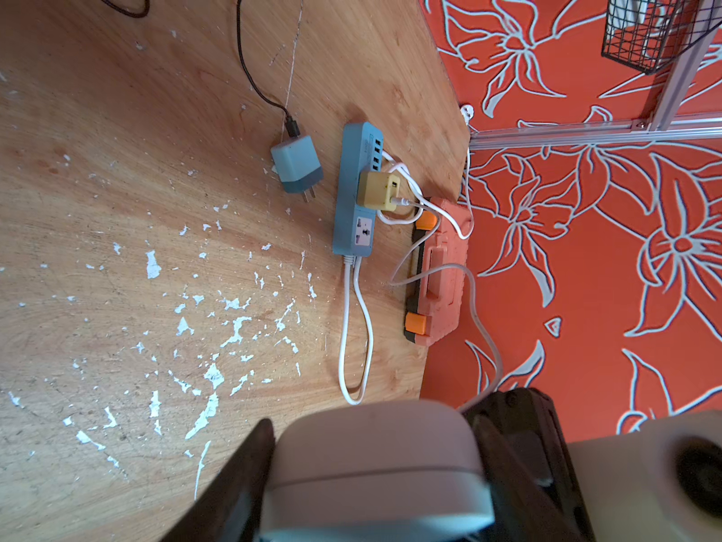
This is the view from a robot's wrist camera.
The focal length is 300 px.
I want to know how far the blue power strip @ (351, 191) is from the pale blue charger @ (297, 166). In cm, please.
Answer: 9.5 centimetres
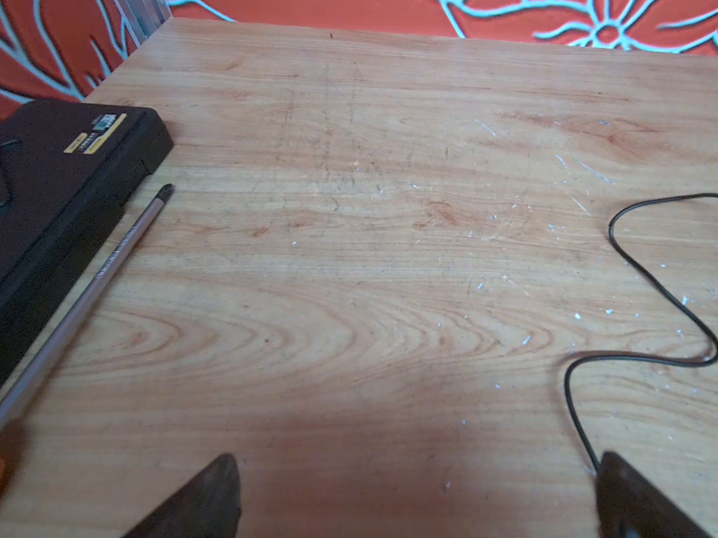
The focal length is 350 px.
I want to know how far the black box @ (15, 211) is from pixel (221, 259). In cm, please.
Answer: 10.4 centimetres
